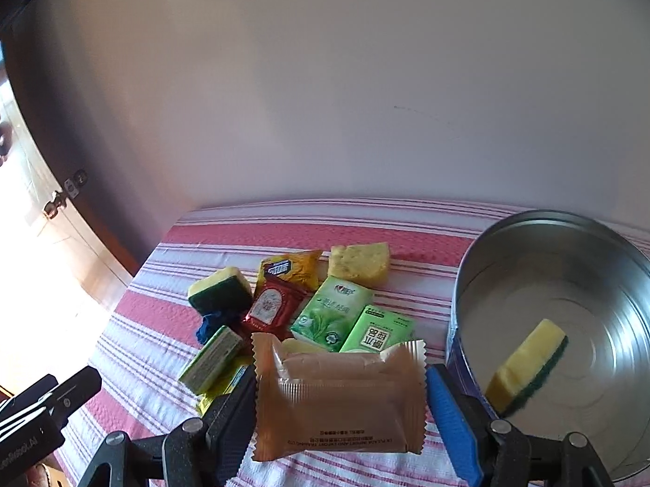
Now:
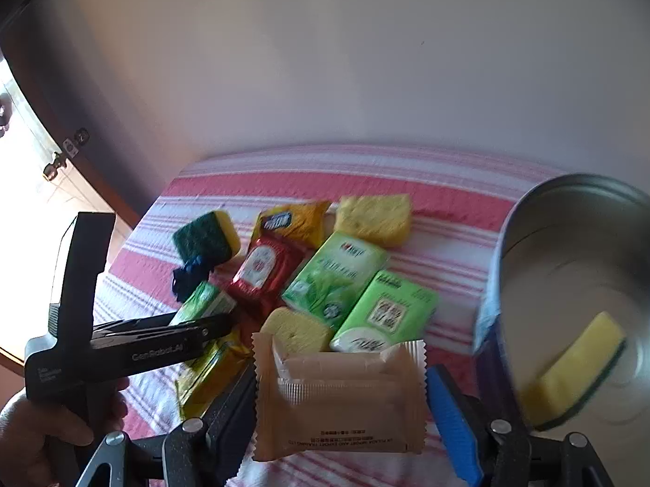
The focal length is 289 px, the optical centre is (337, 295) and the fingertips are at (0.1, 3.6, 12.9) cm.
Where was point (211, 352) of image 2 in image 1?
[229, 382]
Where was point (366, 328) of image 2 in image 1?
[360, 349]
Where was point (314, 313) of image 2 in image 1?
[318, 341]
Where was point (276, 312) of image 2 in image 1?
[285, 341]
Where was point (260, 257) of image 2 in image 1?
[268, 299]
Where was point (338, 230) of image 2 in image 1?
[331, 275]
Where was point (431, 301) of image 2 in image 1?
[409, 325]
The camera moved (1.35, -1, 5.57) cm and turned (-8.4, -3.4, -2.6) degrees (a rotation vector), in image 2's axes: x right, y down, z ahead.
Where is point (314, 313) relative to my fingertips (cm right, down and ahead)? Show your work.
In image 1: (318, 341)
Lens distortion: small
With the camera's turn undone = (318, 341) rotated by (8.4, 3.4, 2.6) degrees = (334, 298)
Shift in x = 334 - 314 = 20 px
Pixels from centre = 334 - 337 = -3 px
Depth = (focal length * move right - pixels from centre * move ahead) / shift = (289 * 1.35 - (-3) * 5.57) / 20 = (390.15 - (-16.71)) / 20 = 406.86 / 20 = 20.3 cm
Right of the camera = (x - centre x) * depth / focal length = (314 - 337) * 20.3 / 289 = -1.6 cm
Down from the camera = (y - centre y) * depth / focal length = (313 - 295) * 20.3 / 289 = 1.3 cm
From the fingertips = (right, down, depth) - fingertips = (-1.6, 1.3, 20.3) - (0.1, 3.6, 12.9) = (-1.7, -2.3, 7.4) cm
If I closed now, would that point be between the fingertips? no
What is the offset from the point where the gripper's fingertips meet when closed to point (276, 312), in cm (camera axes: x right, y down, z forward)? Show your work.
In image 1: (285, 341)
Lens distortion: small
With the camera's turn undone = (285, 341) rotated by (8.4, 3.4, 2.6) degrees = (302, 296)
Shift in x = 302 - 276 = 26 px
Pixels from centre = 302 - 337 = -35 px
Depth = (focal length * move right - pixels from centre * move ahead) / shift = (289 * 1.35 - (-35) * 5.57) / 26 = (390.15 - (-194.95)) / 26 = 585.1 / 26 = 22.5 cm
Right of the camera = (x - centre x) * depth / focal length = (276 - 337) * 22.5 / 289 = -4.7 cm
Down from the camera = (y - centre y) * depth / focal length = (312 - 295) * 22.5 / 289 = 1.3 cm
From the fingertips = (right, down, depth) - fingertips = (-4.7, 1.3, 22.5) - (0.1, 3.6, 12.9) = (-4.8, -2.3, 9.6) cm
If I closed now, would that point be between the fingertips? no
